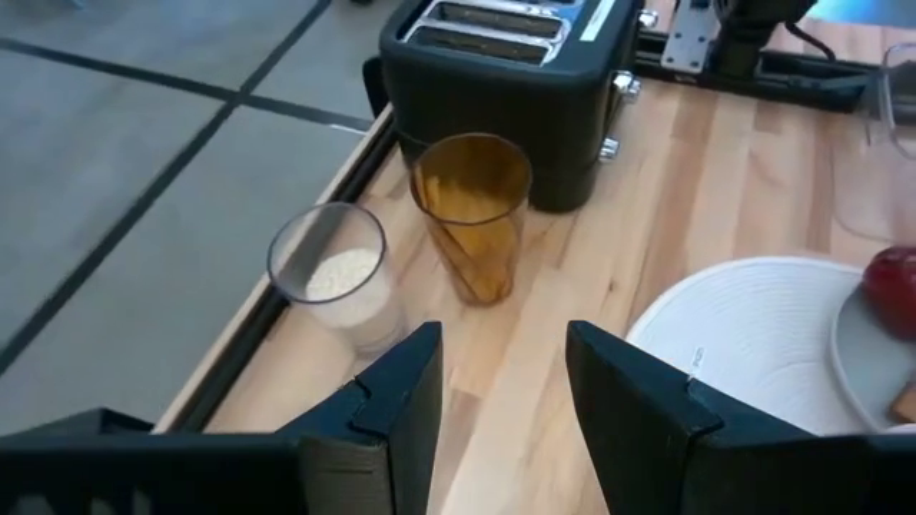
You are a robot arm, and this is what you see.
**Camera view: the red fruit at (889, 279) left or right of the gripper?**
Pretty sure it's right.

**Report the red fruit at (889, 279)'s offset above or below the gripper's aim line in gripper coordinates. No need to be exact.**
Move the gripper 0.09 m down.

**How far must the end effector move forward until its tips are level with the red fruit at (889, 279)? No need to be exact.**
0.26 m or so.

